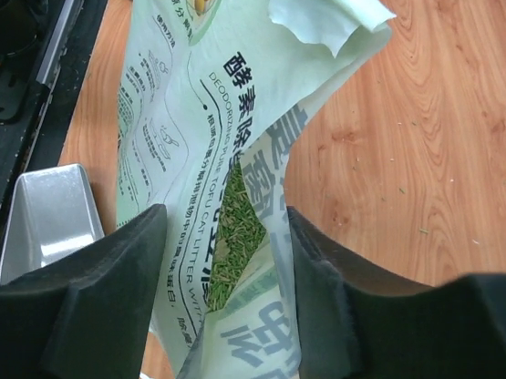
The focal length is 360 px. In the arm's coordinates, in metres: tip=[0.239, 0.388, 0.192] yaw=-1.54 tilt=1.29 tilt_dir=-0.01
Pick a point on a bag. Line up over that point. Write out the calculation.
Bag: pixel (245, 38)
Where the gripper would land: (222, 214)
Offset right in the picture ≈ 0.004 m
Offset up in the picture ≈ 0.052 m
Picture right, in the arm's axes = (cos(yaw), sin(yaw)) = (cos(-1.54), sin(-1.54)) = (0.031, -1.000)
Picture up, in the arm's axes = (-sin(yaw), cos(yaw)) = (1.000, 0.031)
Move = offset right · picture right + offset up · picture up = 0.004 · (0.031, -1.000) + 0.052 · (1.000, 0.031) = (0.052, -0.002) m
Target = tip + move = (0.239, 0.388) + (0.052, -0.002) = (0.291, 0.386) m
Distance to move = √(0.052² + (-0.002)²) = 0.052 m
Lined up before the move (within 0.02 m)? 0.052 ≥ 0.02, so no
